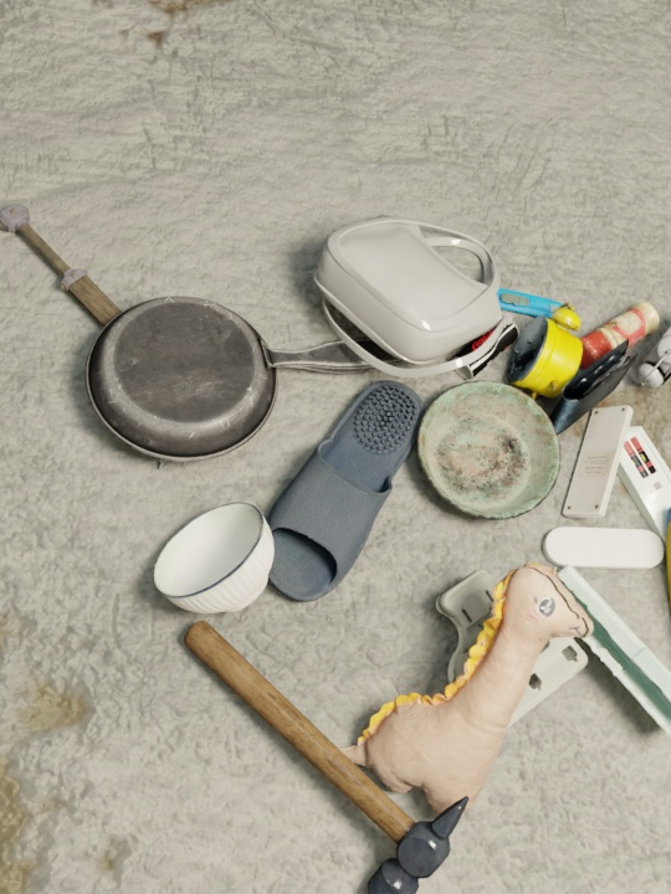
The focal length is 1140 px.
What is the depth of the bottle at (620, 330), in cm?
131.5
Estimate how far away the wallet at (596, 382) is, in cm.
125.6
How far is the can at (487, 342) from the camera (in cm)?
127.2
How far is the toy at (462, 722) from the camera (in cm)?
105.8
